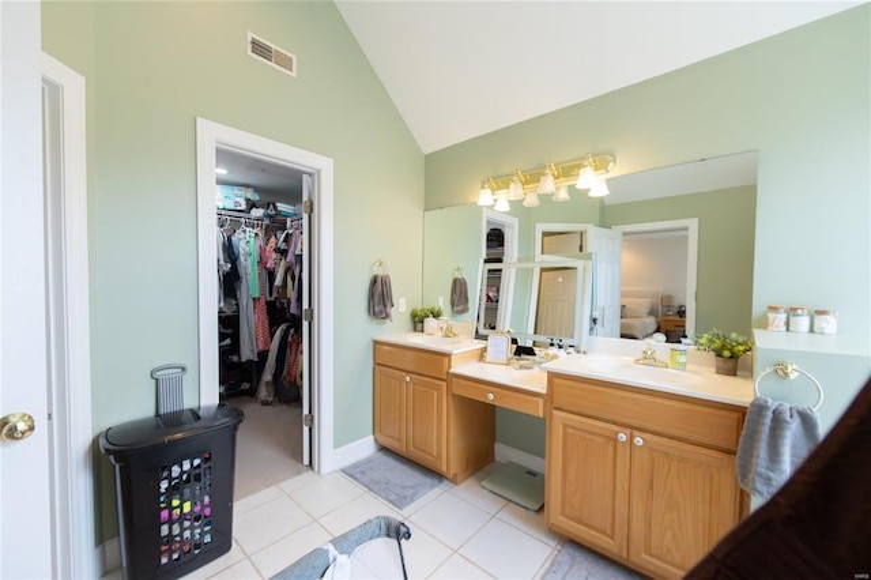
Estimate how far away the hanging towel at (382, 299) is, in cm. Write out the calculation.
Opposite edges: (380, 273), (380, 319)
True span ~ 36.7 cm
Span in pixels = 319 - 273 = 46 px
Focal length ~ 350 px
Depth = focal length * true span / span in pixels = 350 * 36.7 / 46 = 279.2 cm
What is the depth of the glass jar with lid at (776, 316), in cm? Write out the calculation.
Opposite edges: (777, 305), (777, 331)
True span ~ 12.2 cm
Span in pixels = 331 - 305 = 26 px
Depth = focal length * true span / span in pixels = 350 * 12.2 / 26 = 164.2 cm
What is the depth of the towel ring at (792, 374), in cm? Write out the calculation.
Opposite edges: (754, 378), (824, 394)
True span ~ 24.7 cm
Span in pixels = sqrt((824 - 754)**2 + (394 - 378)**2) = 72 px
Depth = focal length * true span / span in pixels = 350 * 24.7 / 72 = 120.1 cm
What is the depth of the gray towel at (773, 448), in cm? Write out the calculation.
Opposite edges: (788, 403), (764, 500)
True span ~ 33.4 cm
Span in pixels = sqrt((788 - 764)**2 + (500 - 403)**2) = 100 px
Depth = focal length * true span / span in pixels = 350 * 33.4 / 100 = 116.9 cm
